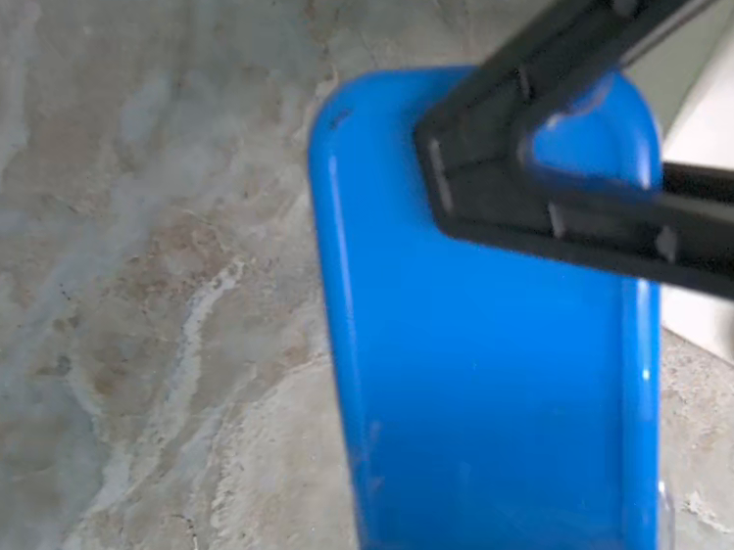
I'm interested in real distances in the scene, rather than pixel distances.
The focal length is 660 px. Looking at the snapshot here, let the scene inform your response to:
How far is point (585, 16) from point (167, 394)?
0.695 feet

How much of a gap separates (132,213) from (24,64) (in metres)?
0.07

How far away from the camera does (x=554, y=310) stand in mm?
96

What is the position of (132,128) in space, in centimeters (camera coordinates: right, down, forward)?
(-8.5, -5.2, 29.5)

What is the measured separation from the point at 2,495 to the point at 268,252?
0.11 m

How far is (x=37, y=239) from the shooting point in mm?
273

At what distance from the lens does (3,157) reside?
0.28 metres

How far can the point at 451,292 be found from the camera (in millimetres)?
101

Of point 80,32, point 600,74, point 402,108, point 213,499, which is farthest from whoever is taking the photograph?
point 80,32

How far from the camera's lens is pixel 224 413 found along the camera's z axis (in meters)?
0.26

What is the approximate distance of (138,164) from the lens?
289mm

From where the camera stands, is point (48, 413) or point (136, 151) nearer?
point (48, 413)

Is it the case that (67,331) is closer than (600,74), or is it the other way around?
(600,74)

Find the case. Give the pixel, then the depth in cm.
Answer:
[492, 437], 10.2 cm

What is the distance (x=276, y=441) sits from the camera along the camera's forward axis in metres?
0.25

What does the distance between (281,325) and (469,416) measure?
174 mm

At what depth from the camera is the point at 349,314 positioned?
10.5 cm

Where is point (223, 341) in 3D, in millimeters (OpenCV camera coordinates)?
(-49, 24, 265)
